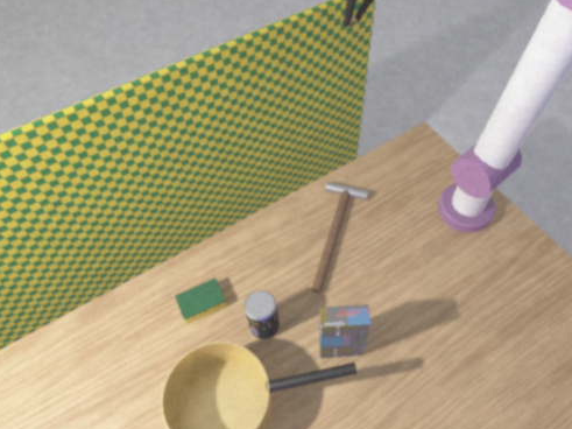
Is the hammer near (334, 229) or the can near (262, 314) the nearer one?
can
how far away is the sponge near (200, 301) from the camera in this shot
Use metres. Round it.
1.10
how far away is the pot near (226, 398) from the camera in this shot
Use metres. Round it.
1.01
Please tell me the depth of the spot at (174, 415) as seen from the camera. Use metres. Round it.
0.96
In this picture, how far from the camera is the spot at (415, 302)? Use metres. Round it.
1.11
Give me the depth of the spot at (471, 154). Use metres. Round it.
1.05
